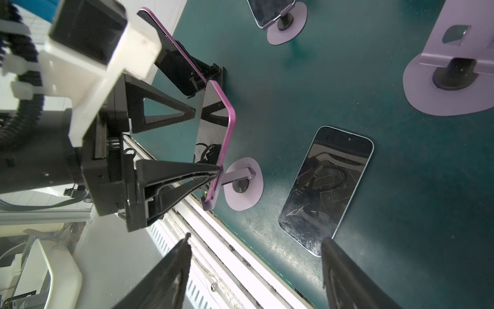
Is the lilac phone stand at (448, 76) less than 40 cm from where the fingers end? (yes/no) Answer: Yes
